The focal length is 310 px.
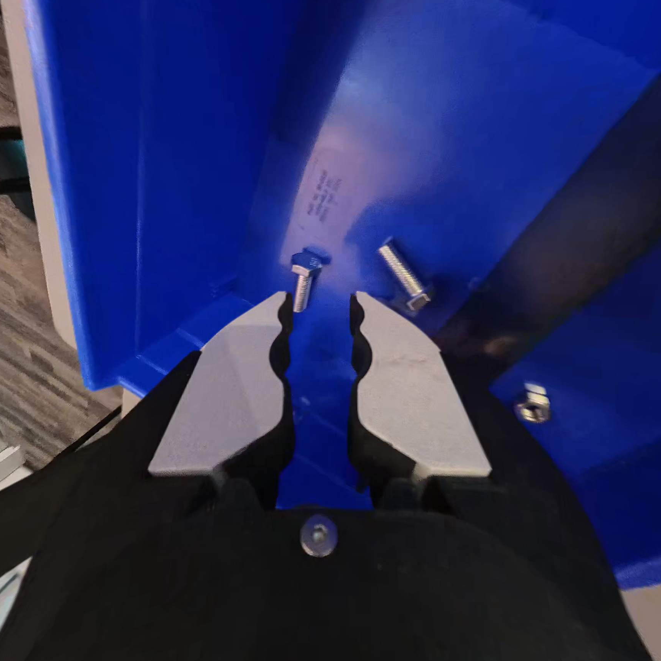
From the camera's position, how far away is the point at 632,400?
0.549 ft

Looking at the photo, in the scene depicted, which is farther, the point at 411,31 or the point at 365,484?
the point at 365,484

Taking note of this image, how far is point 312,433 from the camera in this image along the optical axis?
0.171 metres

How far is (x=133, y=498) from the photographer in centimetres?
5.7

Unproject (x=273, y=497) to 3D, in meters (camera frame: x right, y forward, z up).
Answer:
(-0.027, 0.143, -0.077)

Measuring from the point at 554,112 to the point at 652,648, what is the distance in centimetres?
41.8

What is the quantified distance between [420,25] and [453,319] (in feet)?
0.426

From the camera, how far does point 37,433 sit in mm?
3040

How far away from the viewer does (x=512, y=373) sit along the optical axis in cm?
18.1

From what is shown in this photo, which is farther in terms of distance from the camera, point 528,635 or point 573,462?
point 573,462

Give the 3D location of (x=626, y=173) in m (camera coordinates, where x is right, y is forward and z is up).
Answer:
(0.112, 0.119, 0.060)

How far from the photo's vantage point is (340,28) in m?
0.126

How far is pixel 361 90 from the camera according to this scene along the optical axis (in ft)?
0.442

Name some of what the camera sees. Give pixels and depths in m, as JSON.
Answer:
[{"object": "silver nut", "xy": [532, 406], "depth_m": 0.184}, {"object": "silver hex bolt", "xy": [303, 286], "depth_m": 0.184}, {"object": "blue plastic bin", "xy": [193, 132], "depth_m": 0.115}]

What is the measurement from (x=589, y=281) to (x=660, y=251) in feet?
0.088

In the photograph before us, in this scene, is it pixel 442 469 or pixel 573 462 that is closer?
pixel 442 469

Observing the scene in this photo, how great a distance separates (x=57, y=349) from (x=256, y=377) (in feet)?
8.592

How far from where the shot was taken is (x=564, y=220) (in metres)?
0.133
